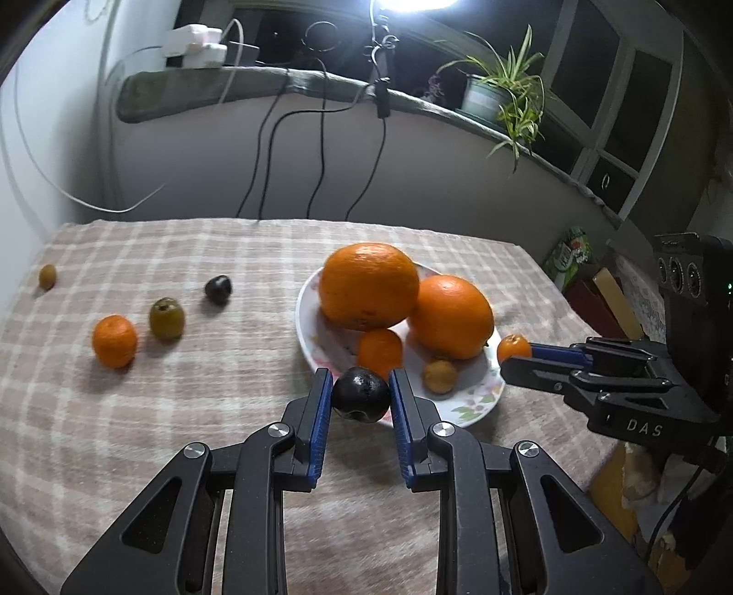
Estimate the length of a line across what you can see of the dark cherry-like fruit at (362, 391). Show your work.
Physical span ≈ 2.2 cm
Opposite edges: (354, 420), (369, 369)
Span in the image = sqrt((369 - 354)^2 + (420 - 369)^2) = 53 px
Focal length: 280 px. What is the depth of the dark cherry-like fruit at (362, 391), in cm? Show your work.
Depth = focal length * physical span / span in the image = 280 * 2.2 / 53 = 11.6 cm
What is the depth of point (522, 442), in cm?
6.6
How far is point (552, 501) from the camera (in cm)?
4.7
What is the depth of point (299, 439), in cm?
7.6
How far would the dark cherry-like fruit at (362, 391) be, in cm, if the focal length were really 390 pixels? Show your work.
Depth = focal length * physical span / span in the image = 390 * 2.2 / 53 = 16.2 cm
